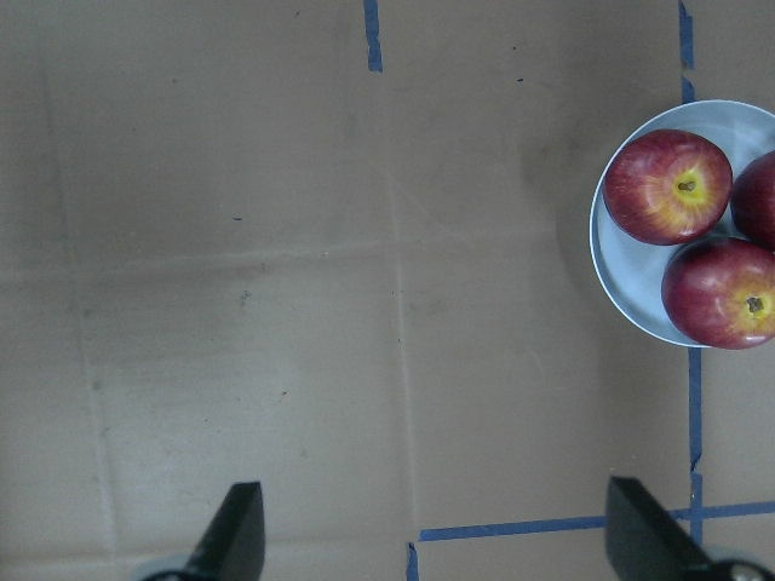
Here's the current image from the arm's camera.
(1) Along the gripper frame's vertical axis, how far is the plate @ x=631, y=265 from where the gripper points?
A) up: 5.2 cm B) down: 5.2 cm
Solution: A
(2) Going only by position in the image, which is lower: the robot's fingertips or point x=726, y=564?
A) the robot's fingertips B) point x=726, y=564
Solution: B
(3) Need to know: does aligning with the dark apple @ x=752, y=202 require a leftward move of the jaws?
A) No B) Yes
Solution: A
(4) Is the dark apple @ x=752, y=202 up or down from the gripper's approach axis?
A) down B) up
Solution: B
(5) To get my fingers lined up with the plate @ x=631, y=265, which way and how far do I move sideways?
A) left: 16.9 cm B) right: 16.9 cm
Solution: B
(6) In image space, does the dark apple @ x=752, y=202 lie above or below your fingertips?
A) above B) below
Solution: A
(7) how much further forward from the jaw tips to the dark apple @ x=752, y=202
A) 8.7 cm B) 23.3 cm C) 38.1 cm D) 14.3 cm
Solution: B
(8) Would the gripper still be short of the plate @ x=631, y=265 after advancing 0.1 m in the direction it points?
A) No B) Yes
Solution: B
